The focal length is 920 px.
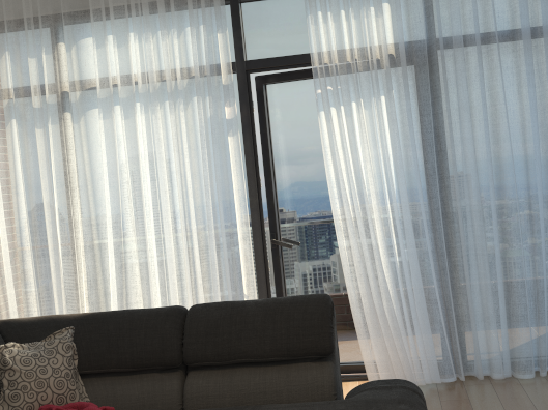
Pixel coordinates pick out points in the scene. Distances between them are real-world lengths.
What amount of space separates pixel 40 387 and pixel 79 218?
2.05 metres

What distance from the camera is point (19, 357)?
379cm

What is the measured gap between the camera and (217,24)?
5.53m

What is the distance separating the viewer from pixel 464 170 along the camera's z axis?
545cm

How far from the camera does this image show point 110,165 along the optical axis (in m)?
5.64

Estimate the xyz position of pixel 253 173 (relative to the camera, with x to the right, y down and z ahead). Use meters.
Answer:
(-0.13, -0.20, 5.76)

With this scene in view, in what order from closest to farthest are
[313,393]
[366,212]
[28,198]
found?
[313,393]
[366,212]
[28,198]

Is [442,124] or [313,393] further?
[442,124]

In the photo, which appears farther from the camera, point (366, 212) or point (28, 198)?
point (28, 198)

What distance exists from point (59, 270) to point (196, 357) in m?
2.05

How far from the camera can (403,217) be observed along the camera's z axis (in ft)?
17.7

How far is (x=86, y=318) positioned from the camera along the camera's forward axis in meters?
4.12

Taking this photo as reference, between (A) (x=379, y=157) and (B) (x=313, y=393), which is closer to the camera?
(B) (x=313, y=393)

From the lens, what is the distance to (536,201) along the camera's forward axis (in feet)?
17.5

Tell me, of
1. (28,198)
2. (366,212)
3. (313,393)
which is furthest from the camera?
(28,198)

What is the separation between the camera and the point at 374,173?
540 centimetres

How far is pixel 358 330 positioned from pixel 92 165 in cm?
196

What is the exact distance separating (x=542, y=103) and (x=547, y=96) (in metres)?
0.10

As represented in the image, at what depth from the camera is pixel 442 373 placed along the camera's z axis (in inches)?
211

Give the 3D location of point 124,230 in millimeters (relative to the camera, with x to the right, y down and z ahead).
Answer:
(-938, 159, 5758)

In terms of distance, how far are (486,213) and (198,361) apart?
224cm

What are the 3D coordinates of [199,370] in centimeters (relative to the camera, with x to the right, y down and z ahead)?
(-32, 71, 394)

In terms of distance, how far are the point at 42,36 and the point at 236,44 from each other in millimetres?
1204
